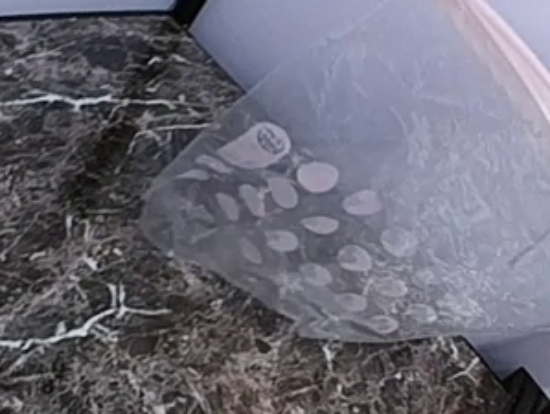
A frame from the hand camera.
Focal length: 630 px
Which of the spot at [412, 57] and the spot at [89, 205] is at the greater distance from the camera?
the spot at [89, 205]
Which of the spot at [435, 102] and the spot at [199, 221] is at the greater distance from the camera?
the spot at [199, 221]
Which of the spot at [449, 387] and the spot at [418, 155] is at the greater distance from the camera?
the spot at [449, 387]
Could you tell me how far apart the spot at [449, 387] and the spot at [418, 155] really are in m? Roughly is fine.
0.43 metres
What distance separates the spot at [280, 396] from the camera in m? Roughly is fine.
0.53 metres
